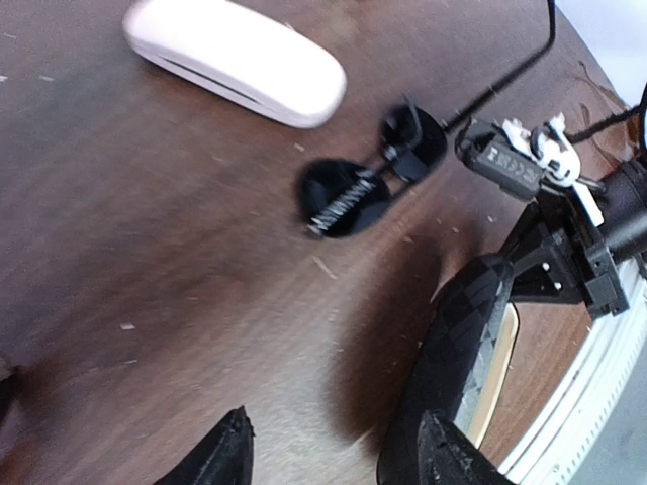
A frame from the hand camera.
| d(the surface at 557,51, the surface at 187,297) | 547 mm |
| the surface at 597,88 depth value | 382 mm |
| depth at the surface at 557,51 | 358 mm |
